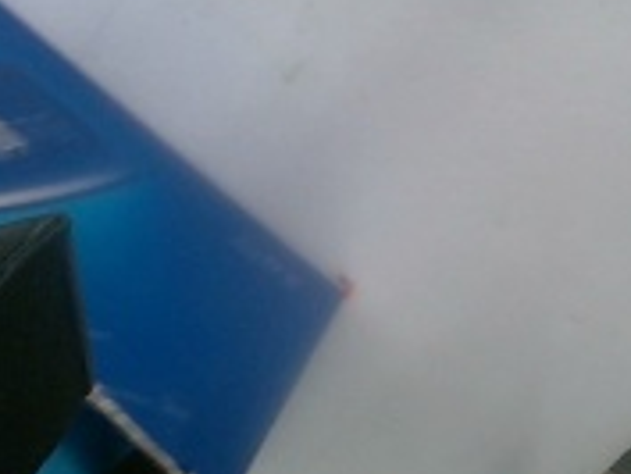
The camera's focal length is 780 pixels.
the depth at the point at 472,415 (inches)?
Approx. 14 inches
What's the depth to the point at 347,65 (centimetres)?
Approx. 32 centimetres
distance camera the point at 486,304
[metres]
Approx. 0.33 metres
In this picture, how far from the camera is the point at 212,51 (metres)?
Approx. 0.33 metres
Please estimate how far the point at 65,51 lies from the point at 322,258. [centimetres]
Approx. 14 centimetres
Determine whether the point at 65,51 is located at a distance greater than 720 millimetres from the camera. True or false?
False
